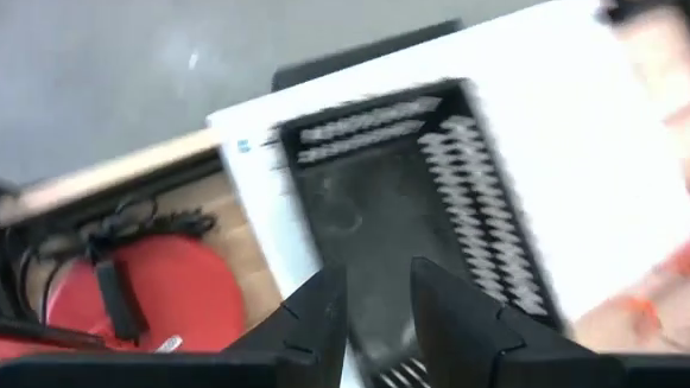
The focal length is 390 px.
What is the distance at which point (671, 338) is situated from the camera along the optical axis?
0.44 metres

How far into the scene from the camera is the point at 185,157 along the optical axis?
32.9 centimetres

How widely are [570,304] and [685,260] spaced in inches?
12.99

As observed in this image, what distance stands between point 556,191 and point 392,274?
13.9 cm

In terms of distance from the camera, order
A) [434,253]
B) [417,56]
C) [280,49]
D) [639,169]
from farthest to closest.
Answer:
[280,49], [639,169], [417,56], [434,253]

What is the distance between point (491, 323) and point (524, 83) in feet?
0.87

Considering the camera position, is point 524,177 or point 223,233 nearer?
point 524,177

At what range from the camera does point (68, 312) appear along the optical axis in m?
0.29

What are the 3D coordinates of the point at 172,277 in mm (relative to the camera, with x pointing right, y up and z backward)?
(-139, -67, -308)

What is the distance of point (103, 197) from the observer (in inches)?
12.49

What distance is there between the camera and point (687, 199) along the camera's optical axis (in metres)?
0.30

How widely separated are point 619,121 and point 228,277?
0.34 meters

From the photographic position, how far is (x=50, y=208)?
0.30 m

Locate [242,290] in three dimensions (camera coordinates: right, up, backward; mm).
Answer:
(-92, -86, -343)

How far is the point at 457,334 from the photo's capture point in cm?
7.3

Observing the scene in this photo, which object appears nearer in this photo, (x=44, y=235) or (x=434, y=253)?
(x=434, y=253)

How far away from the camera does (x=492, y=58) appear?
283 mm

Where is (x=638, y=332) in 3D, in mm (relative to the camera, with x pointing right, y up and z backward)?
(334, -158, -427)

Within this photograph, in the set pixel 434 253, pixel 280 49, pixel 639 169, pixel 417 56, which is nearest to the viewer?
pixel 434 253

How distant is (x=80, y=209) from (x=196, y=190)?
0.09m

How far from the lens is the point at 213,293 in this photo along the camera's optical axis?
0.31m

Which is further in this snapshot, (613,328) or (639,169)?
(613,328)

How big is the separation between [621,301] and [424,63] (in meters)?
0.37
